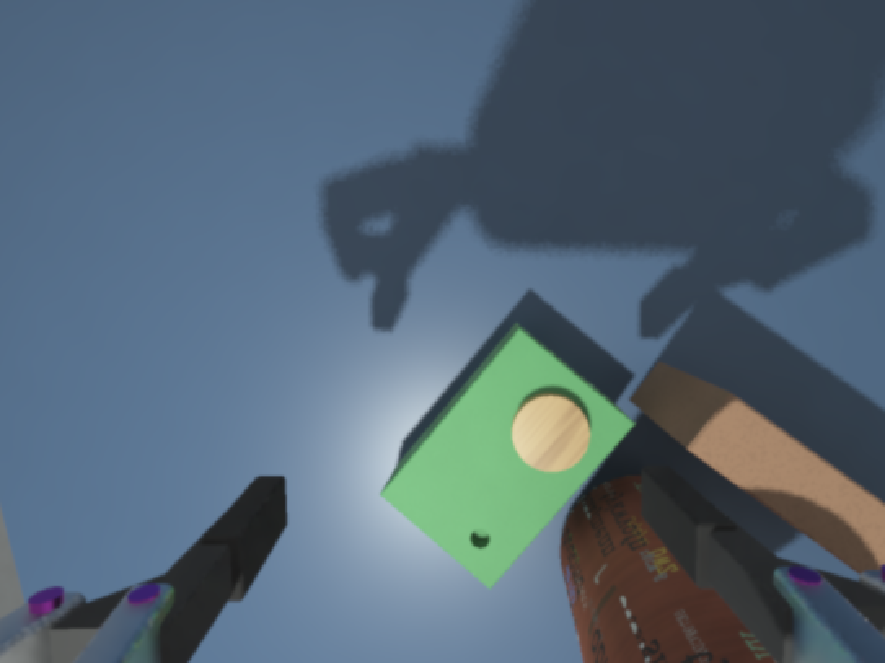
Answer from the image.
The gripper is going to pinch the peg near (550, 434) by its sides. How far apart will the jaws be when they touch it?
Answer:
about 1.1in
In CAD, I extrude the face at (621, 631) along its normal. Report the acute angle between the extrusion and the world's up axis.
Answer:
about 90 deg
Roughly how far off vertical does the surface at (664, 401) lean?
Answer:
about 0 deg
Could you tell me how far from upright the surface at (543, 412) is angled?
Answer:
about 90 deg
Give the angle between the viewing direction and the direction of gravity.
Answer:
about 7 deg
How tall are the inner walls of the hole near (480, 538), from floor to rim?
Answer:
about 0.2in
